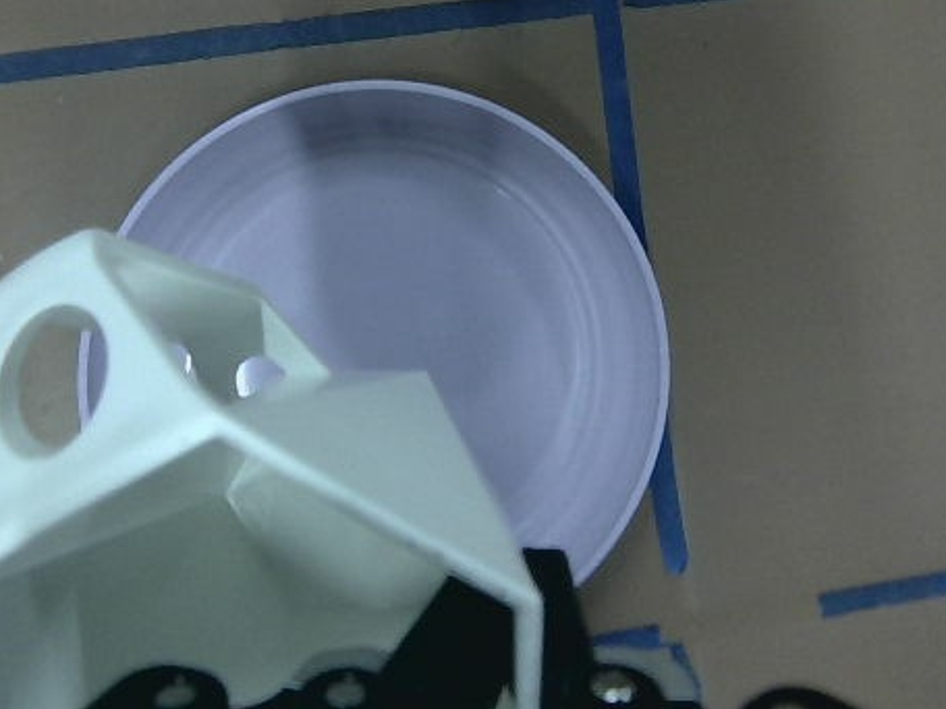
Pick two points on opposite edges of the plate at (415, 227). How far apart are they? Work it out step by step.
Real size: about 17.9 cm
Edges: (244, 114), (661, 436)
Apparent size = sqrt((661 - 244)^2 + (436 - 114)^2) = 527 px
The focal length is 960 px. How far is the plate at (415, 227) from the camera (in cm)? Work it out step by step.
Depth = focal length * real size / apparent size = 960 * 17.9 / 527 = 32.6 cm
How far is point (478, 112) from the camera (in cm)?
32.5
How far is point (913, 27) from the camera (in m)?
0.362
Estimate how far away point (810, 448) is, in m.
0.368
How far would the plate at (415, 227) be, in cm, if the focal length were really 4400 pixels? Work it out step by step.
Depth = focal length * real size / apparent size = 4400 * 17.9 / 527 = 149.4 cm
